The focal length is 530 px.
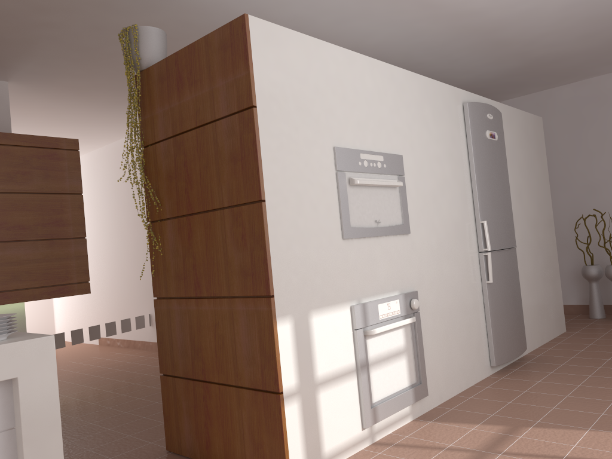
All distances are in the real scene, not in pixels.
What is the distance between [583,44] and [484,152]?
1678mm

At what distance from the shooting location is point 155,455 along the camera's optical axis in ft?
8.95

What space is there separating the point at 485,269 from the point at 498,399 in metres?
0.91

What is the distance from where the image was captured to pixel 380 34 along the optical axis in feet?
12.7

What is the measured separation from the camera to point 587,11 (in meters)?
3.82

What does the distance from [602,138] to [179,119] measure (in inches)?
188

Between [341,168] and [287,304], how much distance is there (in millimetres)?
755

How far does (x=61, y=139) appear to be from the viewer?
4019 mm

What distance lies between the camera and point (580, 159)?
18.7 feet

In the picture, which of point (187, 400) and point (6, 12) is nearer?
point (187, 400)

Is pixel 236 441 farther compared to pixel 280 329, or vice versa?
pixel 236 441

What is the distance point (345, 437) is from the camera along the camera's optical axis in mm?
2457

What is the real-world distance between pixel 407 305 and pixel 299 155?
108 centimetres

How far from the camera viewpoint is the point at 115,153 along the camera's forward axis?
6.43 metres

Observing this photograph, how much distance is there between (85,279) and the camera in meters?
4.05

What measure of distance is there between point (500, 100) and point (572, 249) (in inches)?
74.3

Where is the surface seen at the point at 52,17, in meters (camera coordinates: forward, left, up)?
(3.15, 1.51, 1.26)

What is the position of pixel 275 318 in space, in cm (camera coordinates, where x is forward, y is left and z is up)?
(221, 13, -37)

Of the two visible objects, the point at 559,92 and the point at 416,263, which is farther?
the point at 559,92

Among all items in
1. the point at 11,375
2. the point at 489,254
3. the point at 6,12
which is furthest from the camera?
the point at 489,254

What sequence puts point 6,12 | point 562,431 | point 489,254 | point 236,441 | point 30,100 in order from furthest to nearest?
point 30,100 > point 489,254 > point 6,12 > point 562,431 > point 236,441

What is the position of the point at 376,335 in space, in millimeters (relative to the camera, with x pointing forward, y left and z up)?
(2698, -361, -540)

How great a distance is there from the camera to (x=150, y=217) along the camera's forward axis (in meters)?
2.79
